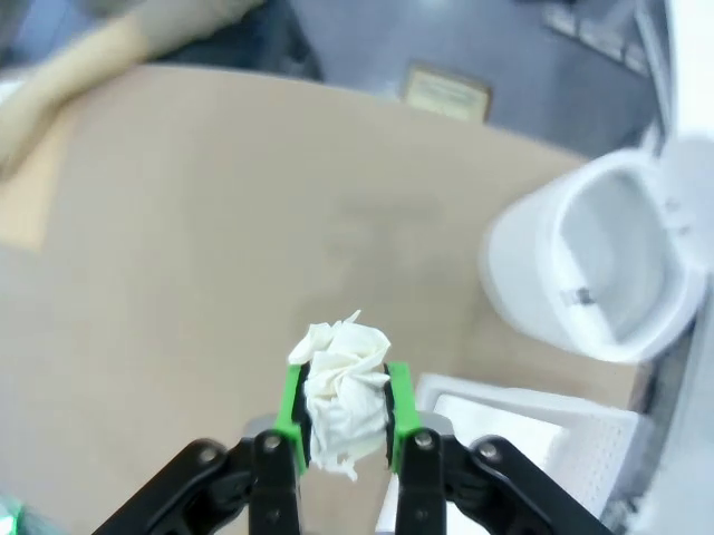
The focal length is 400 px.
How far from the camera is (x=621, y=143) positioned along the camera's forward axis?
4.047ft

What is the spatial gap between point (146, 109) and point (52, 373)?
1.035 feet

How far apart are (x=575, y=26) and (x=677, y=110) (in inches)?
47.51

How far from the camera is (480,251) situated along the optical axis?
0.36 m

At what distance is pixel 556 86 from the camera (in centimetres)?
123.2

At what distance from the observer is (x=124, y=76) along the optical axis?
0.36m

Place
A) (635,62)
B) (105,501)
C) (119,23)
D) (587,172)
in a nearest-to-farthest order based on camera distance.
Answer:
(587,172)
(119,23)
(105,501)
(635,62)

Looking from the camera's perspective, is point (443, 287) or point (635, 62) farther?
point (635, 62)

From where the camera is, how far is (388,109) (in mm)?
358

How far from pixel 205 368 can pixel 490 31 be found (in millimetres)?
1451

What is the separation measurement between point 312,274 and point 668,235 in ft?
0.97

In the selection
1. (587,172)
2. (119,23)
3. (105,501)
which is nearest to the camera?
(587,172)

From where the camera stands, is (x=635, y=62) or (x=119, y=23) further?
(x=635, y=62)

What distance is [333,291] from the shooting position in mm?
361

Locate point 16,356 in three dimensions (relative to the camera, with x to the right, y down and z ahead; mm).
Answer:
(-420, 98, 366)

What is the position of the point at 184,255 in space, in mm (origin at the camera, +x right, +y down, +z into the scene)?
(-164, -20, 362)

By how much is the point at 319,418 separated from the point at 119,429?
362 millimetres

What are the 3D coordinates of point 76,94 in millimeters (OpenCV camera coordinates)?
(-331, -216, 362)

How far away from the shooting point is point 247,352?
1.188ft

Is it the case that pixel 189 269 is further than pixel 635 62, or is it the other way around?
pixel 635 62

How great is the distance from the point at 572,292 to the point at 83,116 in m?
0.50

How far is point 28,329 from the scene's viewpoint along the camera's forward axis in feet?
1.20

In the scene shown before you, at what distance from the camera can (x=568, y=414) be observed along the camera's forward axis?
352 mm
